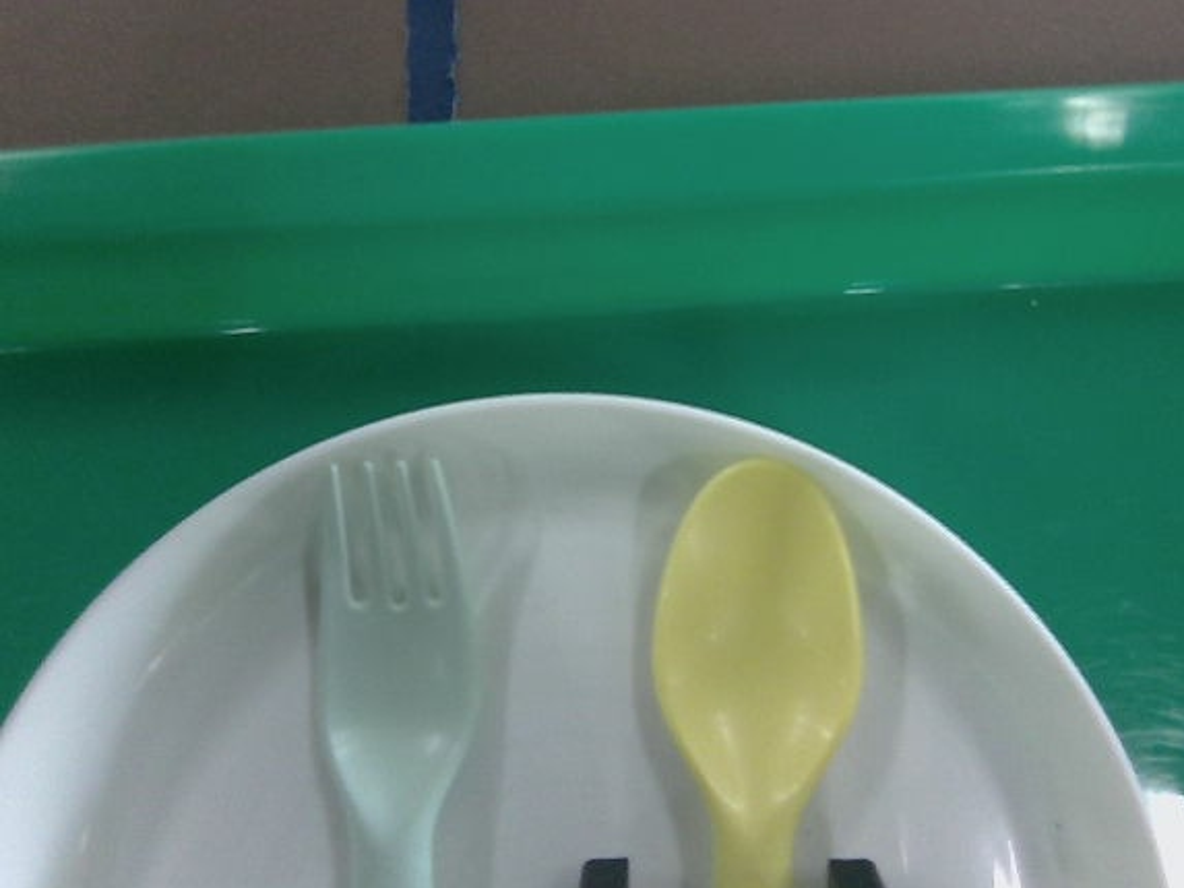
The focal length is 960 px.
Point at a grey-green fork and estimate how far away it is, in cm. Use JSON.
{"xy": [395, 707], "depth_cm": 15.7}
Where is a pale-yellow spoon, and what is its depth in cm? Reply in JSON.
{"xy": [759, 651], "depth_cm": 15.6}
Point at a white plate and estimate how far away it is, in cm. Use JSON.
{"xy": [558, 727], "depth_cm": 16.2}
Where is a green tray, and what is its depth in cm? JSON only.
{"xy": [618, 230], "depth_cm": 15.3}
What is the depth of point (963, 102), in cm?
14.6
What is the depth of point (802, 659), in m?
0.16
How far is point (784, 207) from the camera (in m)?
0.15
